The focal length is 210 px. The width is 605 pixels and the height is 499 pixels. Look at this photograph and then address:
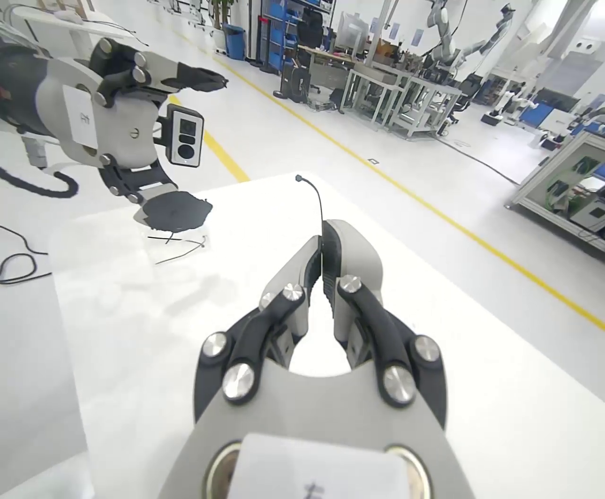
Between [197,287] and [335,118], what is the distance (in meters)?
3.861

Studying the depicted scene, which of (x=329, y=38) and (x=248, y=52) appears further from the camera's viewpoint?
(x=248, y=52)

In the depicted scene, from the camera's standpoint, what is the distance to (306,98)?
3750 mm

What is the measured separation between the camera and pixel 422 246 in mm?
1726

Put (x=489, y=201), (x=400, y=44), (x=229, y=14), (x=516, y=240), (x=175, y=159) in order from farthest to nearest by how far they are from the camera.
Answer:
(x=229, y=14) → (x=400, y=44) → (x=489, y=201) → (x=516, y=240) → (x=175, y=159)

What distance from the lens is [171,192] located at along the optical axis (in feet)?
0.647

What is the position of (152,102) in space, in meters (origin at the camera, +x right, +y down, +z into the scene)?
(-0.140, -0.109, 0.175)

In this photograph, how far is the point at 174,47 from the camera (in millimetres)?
3998

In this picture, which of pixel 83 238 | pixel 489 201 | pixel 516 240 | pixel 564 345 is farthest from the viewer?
pixel 489 201

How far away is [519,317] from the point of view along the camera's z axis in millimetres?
1426

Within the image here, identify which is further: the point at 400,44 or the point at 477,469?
the point at 400,44

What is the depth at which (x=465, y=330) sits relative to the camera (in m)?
0.417

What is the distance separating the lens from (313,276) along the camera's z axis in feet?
0.353

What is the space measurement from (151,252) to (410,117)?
428.8cm

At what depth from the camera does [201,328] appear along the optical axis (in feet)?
1.001

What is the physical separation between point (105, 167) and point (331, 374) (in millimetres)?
349

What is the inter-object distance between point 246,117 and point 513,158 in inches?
202.10

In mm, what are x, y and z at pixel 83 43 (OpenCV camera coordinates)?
(-1743, -1400, 1525)

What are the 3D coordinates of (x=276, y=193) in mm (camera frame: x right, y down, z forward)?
(-121, -111, 582)

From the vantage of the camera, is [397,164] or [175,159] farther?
[397,164]

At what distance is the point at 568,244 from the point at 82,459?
369.3cm

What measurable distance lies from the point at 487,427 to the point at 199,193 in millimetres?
688

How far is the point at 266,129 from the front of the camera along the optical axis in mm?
2595
